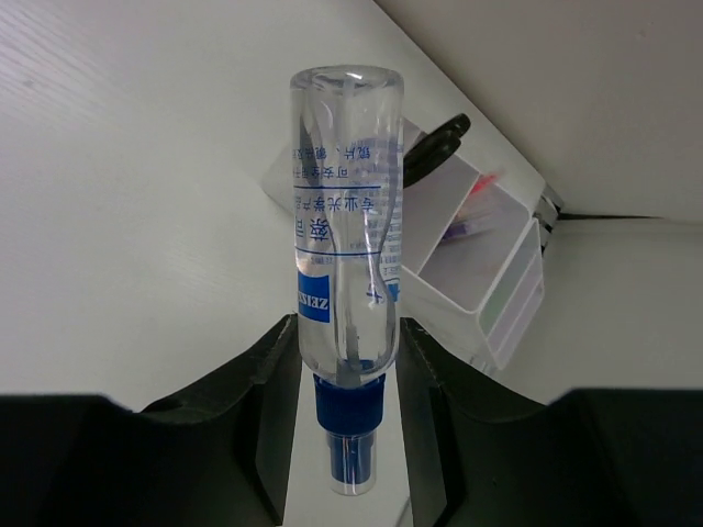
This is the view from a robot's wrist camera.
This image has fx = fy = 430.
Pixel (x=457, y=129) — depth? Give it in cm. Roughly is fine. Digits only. 28
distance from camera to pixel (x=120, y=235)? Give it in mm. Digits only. 306
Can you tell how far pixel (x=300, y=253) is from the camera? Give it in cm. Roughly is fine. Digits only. 12
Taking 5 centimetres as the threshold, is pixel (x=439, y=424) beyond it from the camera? Yep
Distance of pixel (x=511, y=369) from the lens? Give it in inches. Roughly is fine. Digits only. 23
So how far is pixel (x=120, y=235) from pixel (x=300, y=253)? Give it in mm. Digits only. 238
